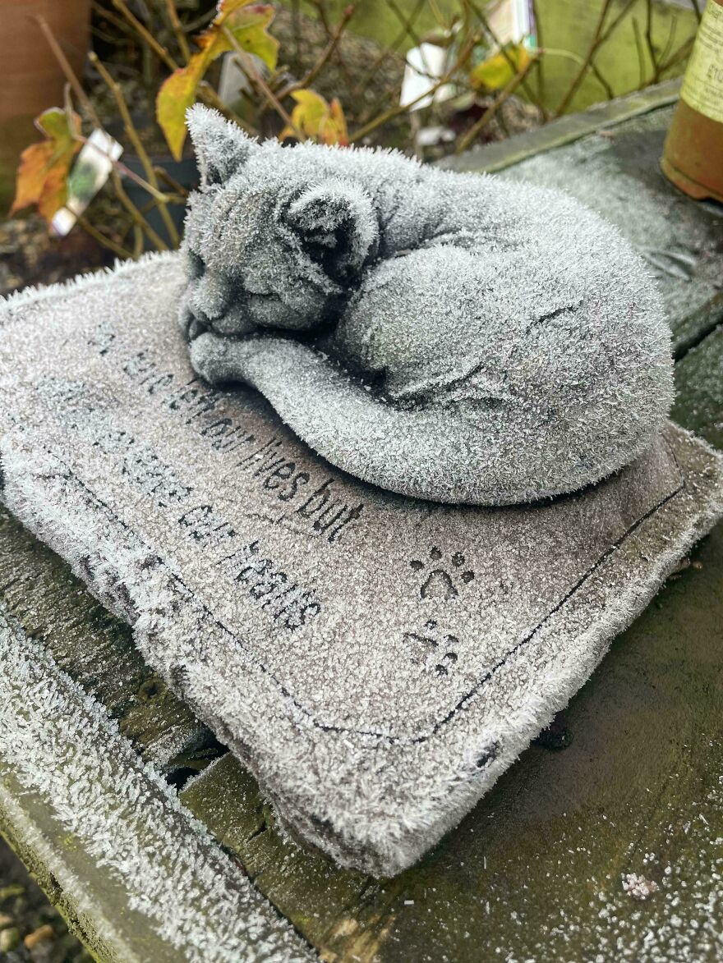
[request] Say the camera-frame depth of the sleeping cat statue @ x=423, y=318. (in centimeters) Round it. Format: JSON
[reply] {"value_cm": 36}
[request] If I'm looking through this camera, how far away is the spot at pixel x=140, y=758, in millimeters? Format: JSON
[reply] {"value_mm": 345}
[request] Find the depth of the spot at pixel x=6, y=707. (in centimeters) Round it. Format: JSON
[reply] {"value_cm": 35}
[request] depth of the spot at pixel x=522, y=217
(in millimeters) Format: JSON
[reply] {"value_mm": 375}
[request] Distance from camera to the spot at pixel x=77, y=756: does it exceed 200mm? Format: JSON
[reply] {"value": true}
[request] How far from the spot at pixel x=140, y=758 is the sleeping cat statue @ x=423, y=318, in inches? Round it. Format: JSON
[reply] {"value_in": 6}
